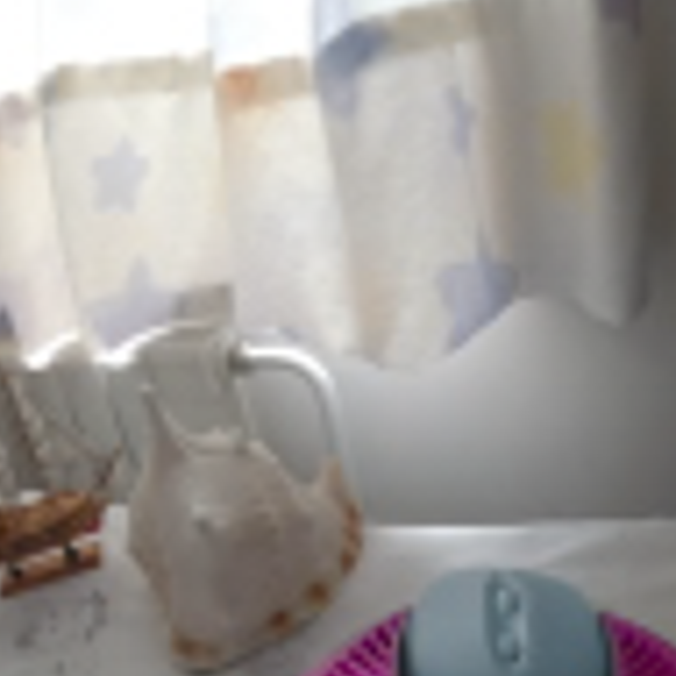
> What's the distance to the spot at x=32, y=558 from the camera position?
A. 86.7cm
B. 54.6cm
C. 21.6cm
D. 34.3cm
B
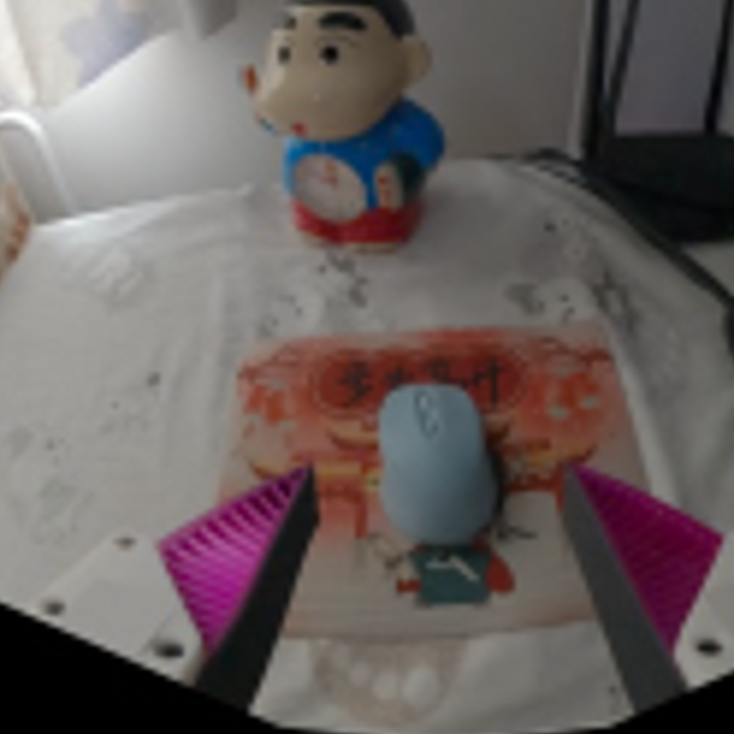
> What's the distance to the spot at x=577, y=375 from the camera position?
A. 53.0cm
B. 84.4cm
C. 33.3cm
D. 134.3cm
C
